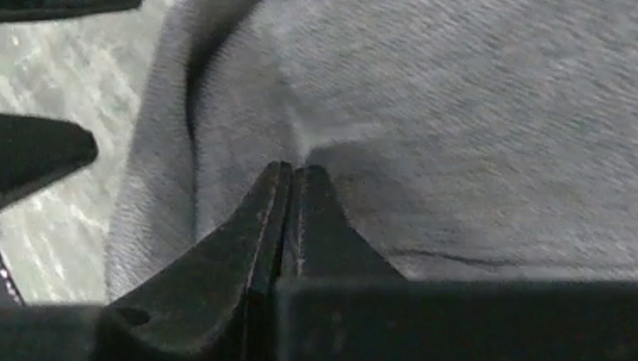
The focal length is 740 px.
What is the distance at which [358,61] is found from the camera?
12.5cm

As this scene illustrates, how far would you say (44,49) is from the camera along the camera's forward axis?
263 mm

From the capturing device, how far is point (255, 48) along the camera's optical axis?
0.144 meters

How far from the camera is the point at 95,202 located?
266 mm

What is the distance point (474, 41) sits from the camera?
108 millimetres

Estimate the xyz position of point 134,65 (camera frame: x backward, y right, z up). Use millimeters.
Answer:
(-221, -56, 35)

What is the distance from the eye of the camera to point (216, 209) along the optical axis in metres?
0.165

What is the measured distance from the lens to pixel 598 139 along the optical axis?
0.104 metres

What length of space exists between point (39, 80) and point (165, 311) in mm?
220

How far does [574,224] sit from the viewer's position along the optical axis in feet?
0.380

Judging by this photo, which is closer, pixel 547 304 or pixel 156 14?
pixel 547 304

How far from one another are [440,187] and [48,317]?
9.8 cm

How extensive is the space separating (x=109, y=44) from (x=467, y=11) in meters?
0.151

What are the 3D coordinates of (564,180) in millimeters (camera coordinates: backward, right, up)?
(-111, 37, 0)

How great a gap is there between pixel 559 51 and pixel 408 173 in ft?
0.125

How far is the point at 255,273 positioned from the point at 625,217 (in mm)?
57

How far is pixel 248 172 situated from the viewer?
15.7 centimetres

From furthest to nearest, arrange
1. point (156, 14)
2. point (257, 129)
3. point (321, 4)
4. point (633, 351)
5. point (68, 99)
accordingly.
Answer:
point (68, 99) → point (156, 14) → point (257, 129) → point (321, 4) → point (633, 351)

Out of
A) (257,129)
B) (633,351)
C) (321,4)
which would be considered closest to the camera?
(633,351)

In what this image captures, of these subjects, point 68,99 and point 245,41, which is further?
point 68,99

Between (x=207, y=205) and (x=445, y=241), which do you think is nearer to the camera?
(x=445, y=241)

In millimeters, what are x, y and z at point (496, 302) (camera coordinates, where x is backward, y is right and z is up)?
(-34, 8, -5)
